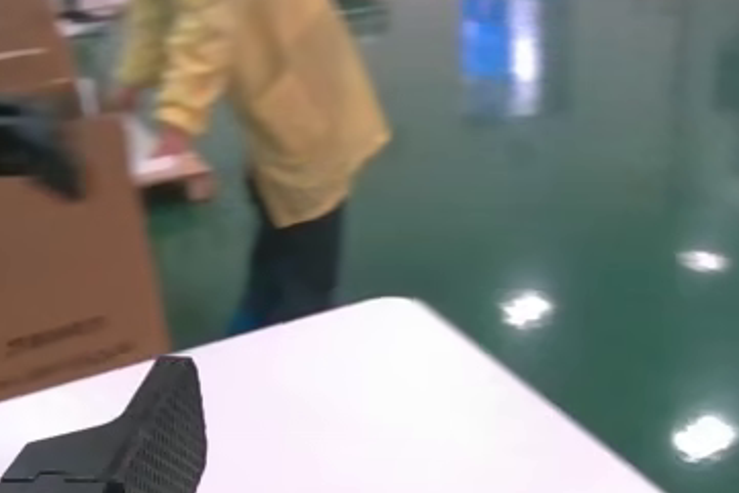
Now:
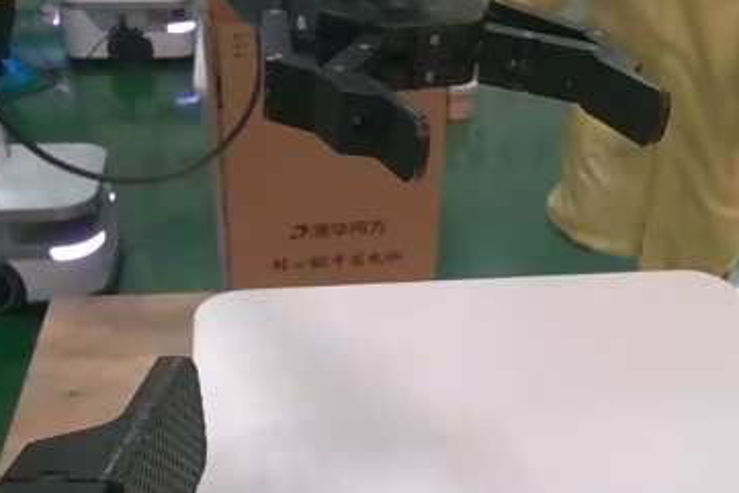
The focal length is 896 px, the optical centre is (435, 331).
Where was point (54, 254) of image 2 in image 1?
out of view
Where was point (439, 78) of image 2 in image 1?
out of view
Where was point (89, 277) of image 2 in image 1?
out of view
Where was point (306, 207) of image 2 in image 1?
[24, 322]
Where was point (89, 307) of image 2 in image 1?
out of view
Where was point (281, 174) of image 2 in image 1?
out of view
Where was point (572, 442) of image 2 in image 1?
out of view
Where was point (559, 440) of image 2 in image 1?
out of view
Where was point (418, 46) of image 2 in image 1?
out of view
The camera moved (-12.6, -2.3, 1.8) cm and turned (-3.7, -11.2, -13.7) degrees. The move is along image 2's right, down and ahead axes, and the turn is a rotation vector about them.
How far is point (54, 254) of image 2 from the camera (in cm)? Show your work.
In image 1: out of view, so can't triangulate
Depth by eye ≈ 198.5 cm
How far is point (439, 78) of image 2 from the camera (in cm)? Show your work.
In image 1: out of view, so can't triangulate
Depth by eye ≈ 35.9 cm
